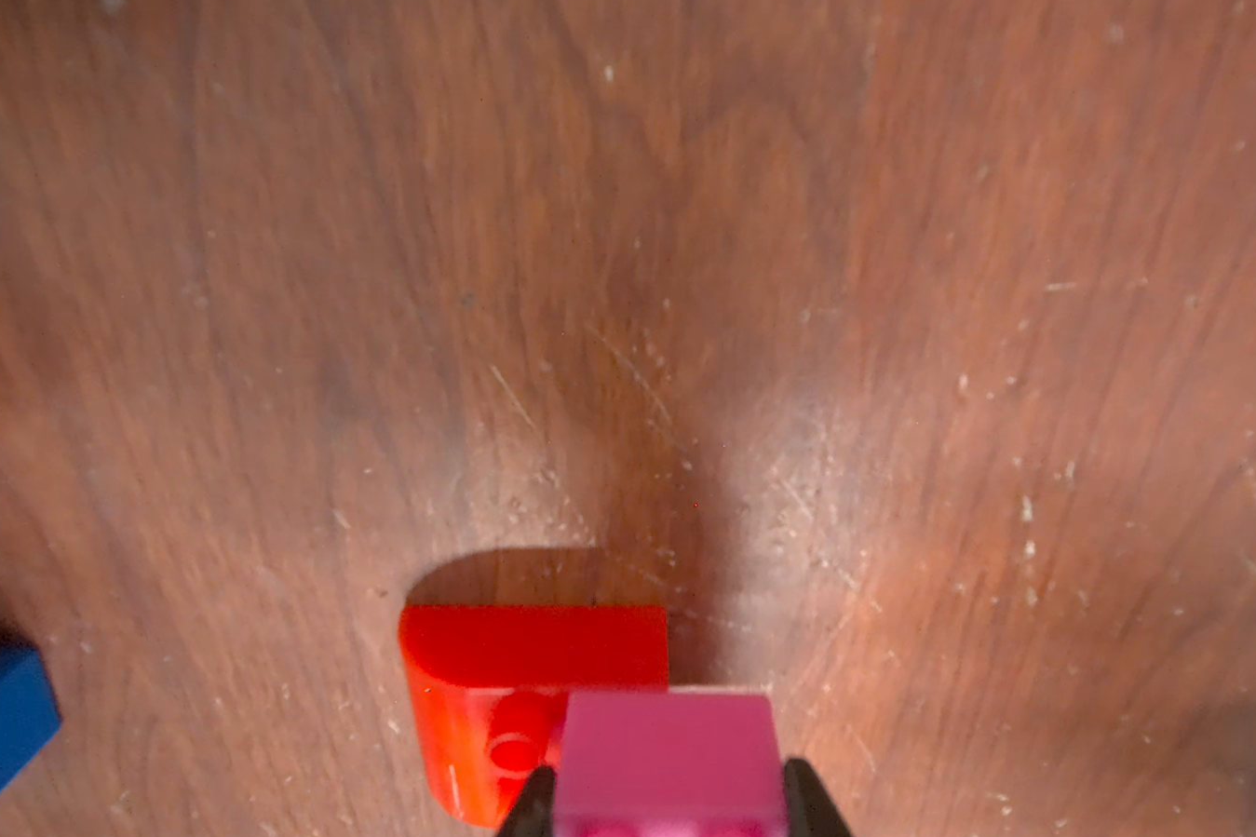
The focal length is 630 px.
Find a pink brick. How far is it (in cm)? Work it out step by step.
Position in the image: (671, 799)
Opposite edges: (555, 829), (785, 829)
Apparent span = 785 − 555 = 230 px
Real span ≈ 2.9 cm
Distance = focal length × real span ÷ apparent span = 630 × 2.9 ÷ 230 = 7.9 cm
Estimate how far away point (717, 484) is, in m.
0.109
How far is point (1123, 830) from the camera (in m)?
0.150
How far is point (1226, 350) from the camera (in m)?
0.101
